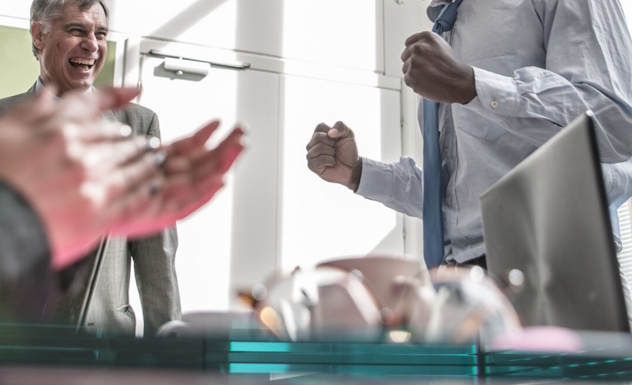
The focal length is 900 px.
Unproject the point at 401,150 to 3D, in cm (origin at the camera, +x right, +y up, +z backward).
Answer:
(41, 21, -437)

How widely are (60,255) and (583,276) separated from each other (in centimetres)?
54

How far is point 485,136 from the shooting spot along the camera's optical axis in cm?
175

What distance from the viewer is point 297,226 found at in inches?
160

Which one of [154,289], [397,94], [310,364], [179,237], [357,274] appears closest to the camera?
[310,364]

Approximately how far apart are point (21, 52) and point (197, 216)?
3.30 feet

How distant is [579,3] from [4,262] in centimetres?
152

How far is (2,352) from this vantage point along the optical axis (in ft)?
1.61

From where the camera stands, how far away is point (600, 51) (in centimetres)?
168

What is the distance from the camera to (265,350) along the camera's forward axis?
55 cm

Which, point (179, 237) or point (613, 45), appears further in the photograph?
point (179, 237)

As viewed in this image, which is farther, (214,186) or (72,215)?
(214,186)

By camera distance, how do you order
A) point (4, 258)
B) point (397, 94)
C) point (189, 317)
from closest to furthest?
point (4, 258) < point (189, 317) < point (397, 94)

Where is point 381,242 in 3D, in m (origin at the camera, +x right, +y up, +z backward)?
(0.30, -0.22, -4.21)

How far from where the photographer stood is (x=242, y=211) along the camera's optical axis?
3946 millimetres

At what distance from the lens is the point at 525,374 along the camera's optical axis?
63 cm

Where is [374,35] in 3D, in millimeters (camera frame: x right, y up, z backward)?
(289, 782, -4445)

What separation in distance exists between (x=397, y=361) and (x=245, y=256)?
3340 mm

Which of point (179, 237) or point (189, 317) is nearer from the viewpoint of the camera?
point (189, 317)

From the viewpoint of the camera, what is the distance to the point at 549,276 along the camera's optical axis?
964 millimetres

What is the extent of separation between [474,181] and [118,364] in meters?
1.35

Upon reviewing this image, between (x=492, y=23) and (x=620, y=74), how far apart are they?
0.36m

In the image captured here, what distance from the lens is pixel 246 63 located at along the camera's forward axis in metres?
4.08
